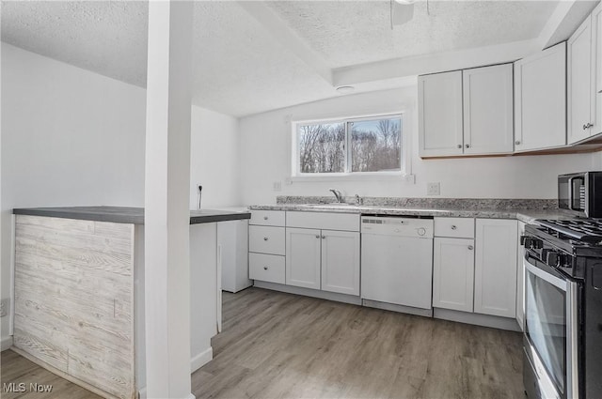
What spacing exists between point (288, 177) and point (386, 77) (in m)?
1.64

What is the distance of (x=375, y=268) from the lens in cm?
282

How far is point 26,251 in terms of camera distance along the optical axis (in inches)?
80.7

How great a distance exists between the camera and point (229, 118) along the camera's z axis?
4.11 metres

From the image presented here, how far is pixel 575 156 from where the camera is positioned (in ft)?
8.61

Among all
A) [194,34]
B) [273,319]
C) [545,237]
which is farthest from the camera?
[273,319]

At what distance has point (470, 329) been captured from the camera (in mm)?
2432

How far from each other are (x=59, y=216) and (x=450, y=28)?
298 cm

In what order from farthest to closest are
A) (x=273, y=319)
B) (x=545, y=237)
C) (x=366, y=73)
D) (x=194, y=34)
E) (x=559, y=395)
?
(x=366, y=73)
(x=273, y=319)
(x=194, y=34)
(x=545, y=237)
(x=559, y=395)

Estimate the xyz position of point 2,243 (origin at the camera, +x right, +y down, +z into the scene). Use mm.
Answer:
(-2030, 301, 2111)

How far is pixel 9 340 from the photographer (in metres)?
2.12

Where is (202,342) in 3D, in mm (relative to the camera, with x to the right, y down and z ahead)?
(-611, 888, 1930)

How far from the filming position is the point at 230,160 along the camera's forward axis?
13.6 ft

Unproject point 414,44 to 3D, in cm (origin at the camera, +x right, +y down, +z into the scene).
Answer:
(97, -132, 265)

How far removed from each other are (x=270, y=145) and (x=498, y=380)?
3.27 meters

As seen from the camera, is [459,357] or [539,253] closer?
[539,253]

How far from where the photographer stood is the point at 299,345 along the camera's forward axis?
2162 millimetres

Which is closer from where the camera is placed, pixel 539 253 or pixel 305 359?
pixel 539 253

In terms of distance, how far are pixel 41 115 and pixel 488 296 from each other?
3634 millimetres

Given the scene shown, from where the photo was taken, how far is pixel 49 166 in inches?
91.4

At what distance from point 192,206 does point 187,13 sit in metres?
2.53

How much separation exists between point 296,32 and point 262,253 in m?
2.18

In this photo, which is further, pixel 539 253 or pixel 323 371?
pixel 323 371
